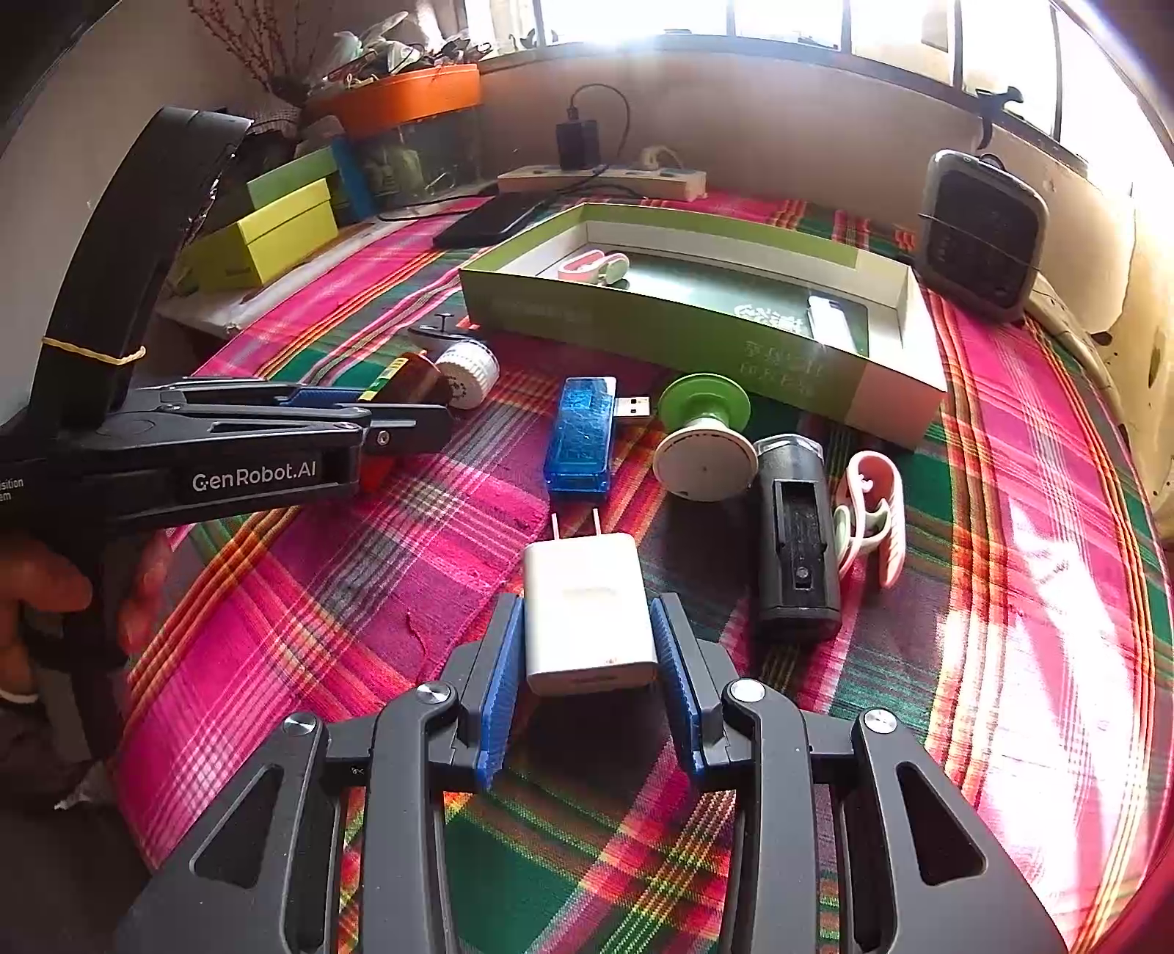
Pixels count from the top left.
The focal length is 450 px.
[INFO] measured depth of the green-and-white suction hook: 5.2 inches
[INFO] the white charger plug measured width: 1.2 inches
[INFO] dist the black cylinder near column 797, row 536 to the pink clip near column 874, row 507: 1.7 inches
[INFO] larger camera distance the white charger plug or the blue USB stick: the blue USB stick
